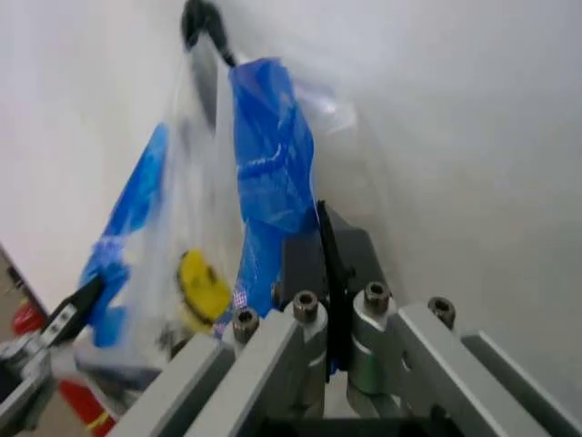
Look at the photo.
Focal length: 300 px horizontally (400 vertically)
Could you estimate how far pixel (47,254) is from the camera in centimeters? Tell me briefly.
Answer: 70.2 centimeters or so.
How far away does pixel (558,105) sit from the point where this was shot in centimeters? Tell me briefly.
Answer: That's 28.0 centimeters.
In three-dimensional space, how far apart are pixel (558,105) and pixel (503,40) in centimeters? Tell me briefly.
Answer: I get 7.2 centimeters.
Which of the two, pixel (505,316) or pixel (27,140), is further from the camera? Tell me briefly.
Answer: Pixel (27,140) is more distant.
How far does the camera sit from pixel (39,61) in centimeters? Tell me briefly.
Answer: Somewhere near 48.2 centimeters.
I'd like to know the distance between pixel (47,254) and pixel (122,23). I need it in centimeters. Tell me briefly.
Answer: 52.6 centimeters or so.
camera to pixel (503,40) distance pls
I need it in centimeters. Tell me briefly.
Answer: I'd say 27.6 centimeters.
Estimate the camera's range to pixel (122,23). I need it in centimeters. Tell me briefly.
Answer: 40.7 centimeters from the camera.
